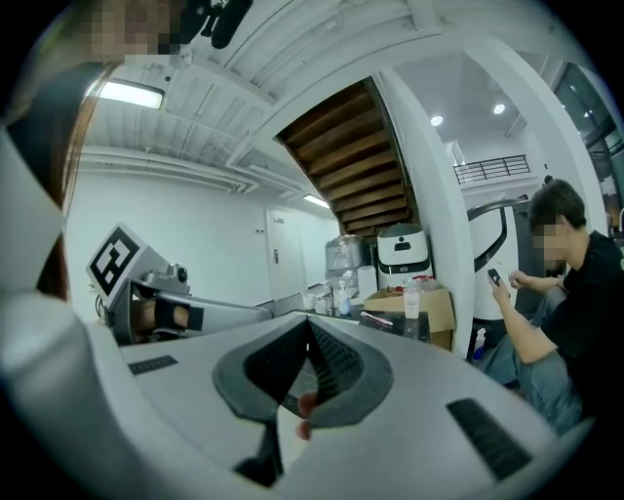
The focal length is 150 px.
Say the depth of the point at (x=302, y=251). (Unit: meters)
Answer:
3.75 metres
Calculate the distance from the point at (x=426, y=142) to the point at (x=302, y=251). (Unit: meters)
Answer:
3.33 metres
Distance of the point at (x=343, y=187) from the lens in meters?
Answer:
2.21 metres
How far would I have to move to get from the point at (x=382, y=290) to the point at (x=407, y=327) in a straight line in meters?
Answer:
0.96 metres
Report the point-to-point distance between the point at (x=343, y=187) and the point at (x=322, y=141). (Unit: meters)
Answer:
0.79 metres
